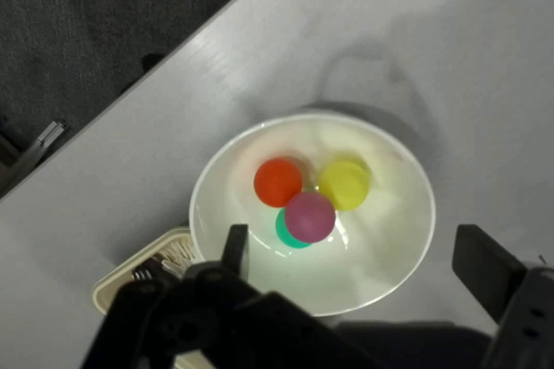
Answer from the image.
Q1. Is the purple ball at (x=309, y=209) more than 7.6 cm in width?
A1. no

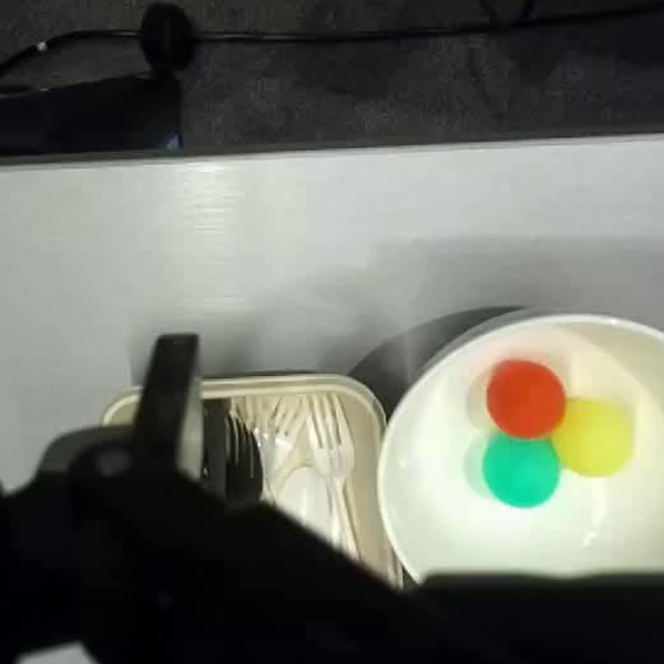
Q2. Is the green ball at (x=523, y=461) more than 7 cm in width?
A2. no

